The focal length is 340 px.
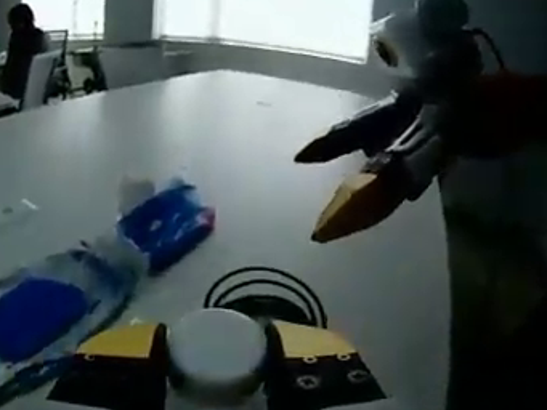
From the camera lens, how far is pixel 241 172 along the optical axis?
1.957 ft

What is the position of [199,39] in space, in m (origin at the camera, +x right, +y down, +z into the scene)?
(-0.575, -1.320, 2.442)

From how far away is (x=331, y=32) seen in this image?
2.057 metres

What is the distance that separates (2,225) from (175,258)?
0.899 ft

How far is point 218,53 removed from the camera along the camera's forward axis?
241.1cm

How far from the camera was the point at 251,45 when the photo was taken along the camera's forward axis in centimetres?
230.9

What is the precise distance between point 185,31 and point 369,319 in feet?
9.275

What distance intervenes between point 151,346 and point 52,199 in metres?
0.478

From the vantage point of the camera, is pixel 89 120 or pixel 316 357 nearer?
pixel 316 357

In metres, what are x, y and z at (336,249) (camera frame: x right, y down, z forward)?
(0.080, 0.057, 0.430)

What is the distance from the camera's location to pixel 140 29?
102.41 inches

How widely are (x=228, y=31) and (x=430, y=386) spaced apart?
263.1 centimetres

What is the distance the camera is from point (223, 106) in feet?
3.192

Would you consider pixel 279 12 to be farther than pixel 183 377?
Yes

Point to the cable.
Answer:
(265,297)

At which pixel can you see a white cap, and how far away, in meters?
(218, 356), 0.095 meters

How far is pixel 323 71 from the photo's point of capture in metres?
2.154

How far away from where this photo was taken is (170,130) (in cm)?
75.6

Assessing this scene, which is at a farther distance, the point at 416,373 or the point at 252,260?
the point at 252,260
